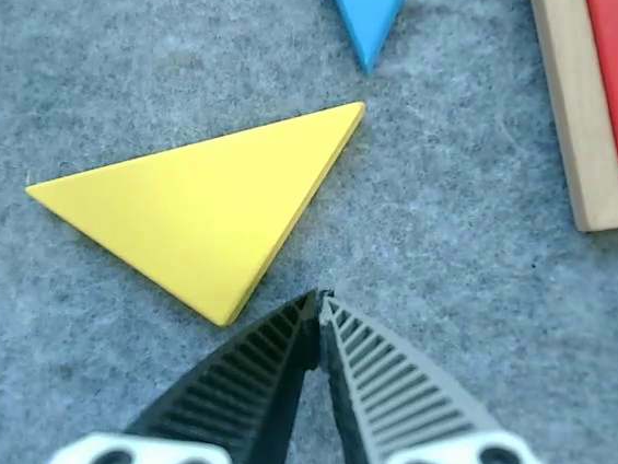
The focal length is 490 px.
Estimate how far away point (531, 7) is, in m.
0.127
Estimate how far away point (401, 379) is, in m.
0.090
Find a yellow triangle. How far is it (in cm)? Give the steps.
Position in the image: (207, 210)
Opposite edges: (194, 144), (237, 314)
Size in pixels = √((237 − 194)² + (314 − 144)²) = 175 px
Actual size ≈ 4.5 cm
Depth = focal length × actual size ÷ size in pixels = 490 × 4.5 ÷ 175 = 12.6 cm
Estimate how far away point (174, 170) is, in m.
0.126
